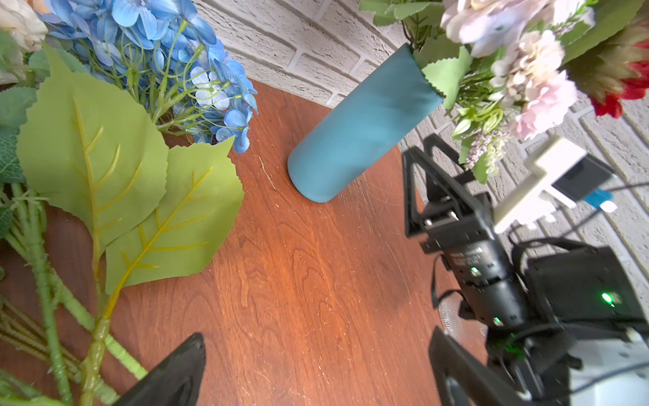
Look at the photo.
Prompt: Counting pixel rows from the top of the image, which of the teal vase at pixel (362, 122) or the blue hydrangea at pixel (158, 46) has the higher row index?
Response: the teal vase

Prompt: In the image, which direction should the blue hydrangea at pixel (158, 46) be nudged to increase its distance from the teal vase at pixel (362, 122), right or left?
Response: left

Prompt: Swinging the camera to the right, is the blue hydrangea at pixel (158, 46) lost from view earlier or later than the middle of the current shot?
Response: earlier

